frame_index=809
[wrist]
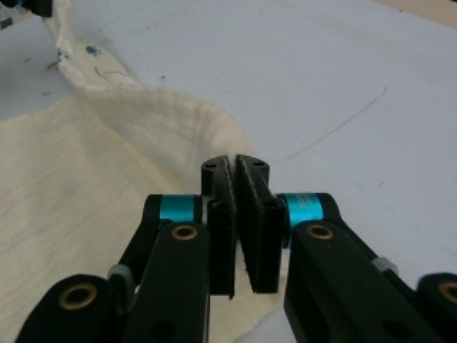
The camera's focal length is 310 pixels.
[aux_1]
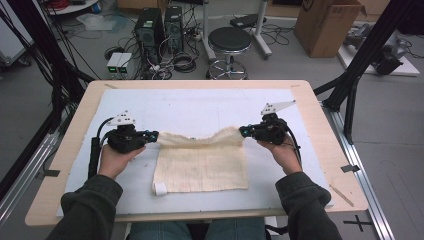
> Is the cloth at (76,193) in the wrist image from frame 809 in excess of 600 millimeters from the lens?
No
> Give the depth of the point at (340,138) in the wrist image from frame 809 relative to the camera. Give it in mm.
246 millimeters
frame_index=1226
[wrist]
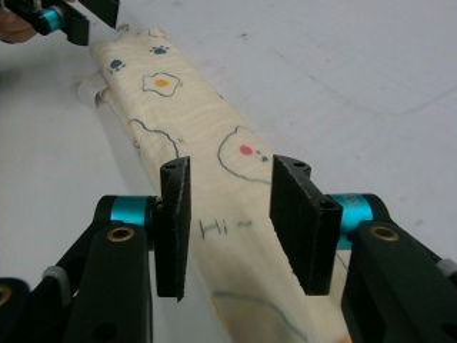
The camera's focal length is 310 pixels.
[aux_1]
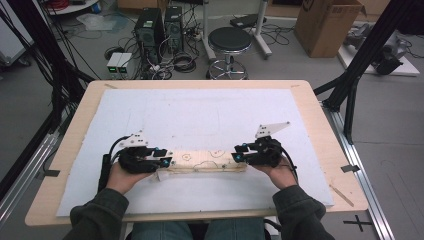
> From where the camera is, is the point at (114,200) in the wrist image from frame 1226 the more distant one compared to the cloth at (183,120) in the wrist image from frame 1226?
No
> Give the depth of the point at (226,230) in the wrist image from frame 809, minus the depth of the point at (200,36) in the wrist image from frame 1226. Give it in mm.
-236 millimeters
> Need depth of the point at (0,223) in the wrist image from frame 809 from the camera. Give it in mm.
231 millimeters
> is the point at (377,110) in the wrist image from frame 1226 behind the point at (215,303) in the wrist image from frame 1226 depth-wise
Yes
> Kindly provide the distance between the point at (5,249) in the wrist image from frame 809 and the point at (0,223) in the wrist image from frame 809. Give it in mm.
27 millimeters
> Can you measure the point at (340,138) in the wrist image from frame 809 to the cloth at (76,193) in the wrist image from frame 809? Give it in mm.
213 millimeters
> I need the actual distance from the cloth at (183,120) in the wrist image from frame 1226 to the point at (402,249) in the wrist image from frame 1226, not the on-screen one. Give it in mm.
170 millimeters
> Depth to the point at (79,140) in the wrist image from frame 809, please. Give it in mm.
277 millimeters
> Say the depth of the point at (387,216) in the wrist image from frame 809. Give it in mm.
204 millimeters
